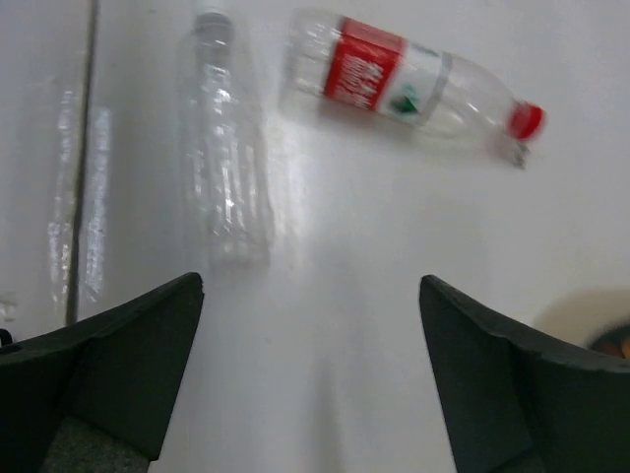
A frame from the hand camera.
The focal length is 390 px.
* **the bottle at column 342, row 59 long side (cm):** 22
